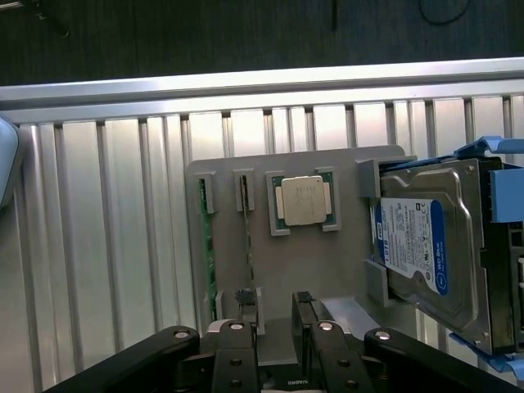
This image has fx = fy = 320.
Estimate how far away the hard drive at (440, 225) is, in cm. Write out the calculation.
Physical span ≈ 10.0 cm
Opposite edges: (433, 163), (453, 331)
Span in pixels = √((453 - 433)² + (331 - 163)²) = 169 px
Depth = focal length × physical span / span in pixels = 320 × 10.0 / 169 = 18.9 cm
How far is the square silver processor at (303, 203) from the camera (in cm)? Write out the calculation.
Physical span ≈ 4.4 cm
Opposite edges: (302, 176), (305, 225)
Span in pixels = √((305 - 302)² + (225 - 176)²) = 49 px
Depth = focal length × physical span / span in pixels = 320 × 4.4 / 49 = 28.7 cm
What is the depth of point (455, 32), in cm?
121.3
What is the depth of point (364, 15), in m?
1.188
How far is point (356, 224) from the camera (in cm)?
30.7
